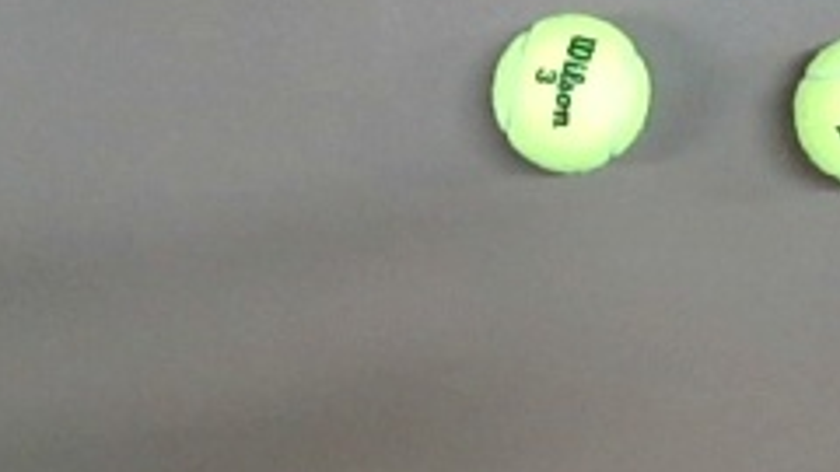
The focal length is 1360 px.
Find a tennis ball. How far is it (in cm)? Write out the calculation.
Pixel: (568, 89)
Endpoints: (535, 23), (606, 164)
Apparent size = sqrt((606 - 535)^2 + (164 - 23)^2) = 158 px
Physical size ≈ 6.7 cm
Depth = focal length * physical size / apparent size = 1360 * 6.7 / 158 = 57.7 cm
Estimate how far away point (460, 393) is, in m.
0.648
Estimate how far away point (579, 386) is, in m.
0.649
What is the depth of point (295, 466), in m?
0.650
